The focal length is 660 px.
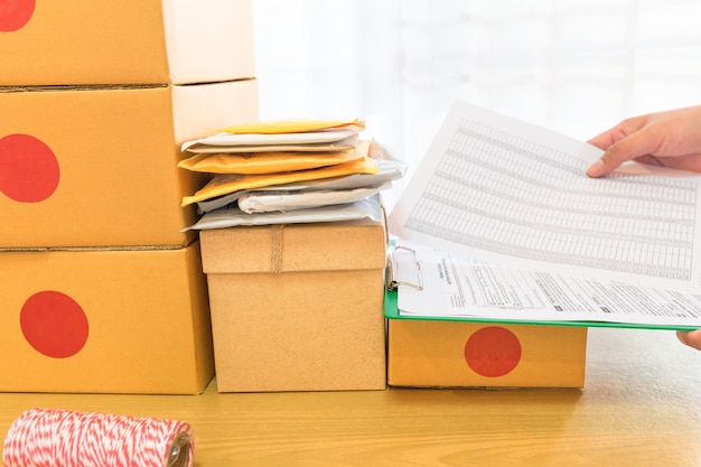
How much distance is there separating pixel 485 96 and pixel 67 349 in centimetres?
102

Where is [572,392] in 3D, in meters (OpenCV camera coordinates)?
(0.21, 0.15, 0.63)

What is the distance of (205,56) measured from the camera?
0.70 m

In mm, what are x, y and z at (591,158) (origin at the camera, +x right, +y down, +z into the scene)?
(290, -90, 797)

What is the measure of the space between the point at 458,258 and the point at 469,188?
3.2 inches

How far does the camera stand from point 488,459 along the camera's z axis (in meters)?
0.52

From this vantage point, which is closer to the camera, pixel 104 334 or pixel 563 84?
pixel 104 334

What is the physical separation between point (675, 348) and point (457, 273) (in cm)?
26

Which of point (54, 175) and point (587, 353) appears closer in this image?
point (54, 175)

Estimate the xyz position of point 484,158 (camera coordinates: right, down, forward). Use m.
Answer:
(0.16, -0.09, 0.77)

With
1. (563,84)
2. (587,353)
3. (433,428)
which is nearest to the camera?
(433,428)

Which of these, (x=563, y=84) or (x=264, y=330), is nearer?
(x=264, y=330)

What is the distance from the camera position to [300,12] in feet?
4.53

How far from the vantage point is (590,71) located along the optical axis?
4.51 feet

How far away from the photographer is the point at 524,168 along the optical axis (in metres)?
0.77

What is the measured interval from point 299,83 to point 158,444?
1.06 metres

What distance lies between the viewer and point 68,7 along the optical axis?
58 cm

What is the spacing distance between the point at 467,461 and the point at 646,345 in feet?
1.07

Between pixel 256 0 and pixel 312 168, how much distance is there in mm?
886

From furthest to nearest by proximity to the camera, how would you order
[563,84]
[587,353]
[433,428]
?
[563,84] → [587,353] → [433,428]

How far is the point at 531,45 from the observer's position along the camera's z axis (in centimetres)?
136

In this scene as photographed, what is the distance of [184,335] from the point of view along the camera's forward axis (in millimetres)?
639

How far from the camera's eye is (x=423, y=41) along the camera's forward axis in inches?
54.1
